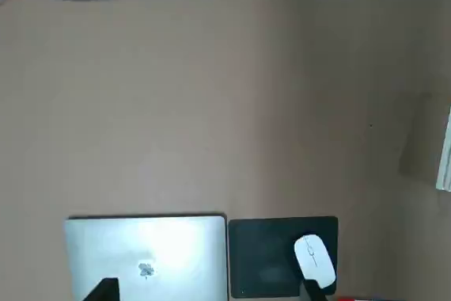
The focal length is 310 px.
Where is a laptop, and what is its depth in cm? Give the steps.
Location: (168, 261)
Edge pixels: (70, 269), (226, 266)
Span in the image = √((226 - 70)² + (269 - 266)²) = 156 px
Physical span ≈ 30.4 cm
Distance from the camera = focal length · physical span / span in the image = 310 · 30.4 / 156 = 60.4 cm
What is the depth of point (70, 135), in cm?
55.8
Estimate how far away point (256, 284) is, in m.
0.60
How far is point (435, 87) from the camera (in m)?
0.54
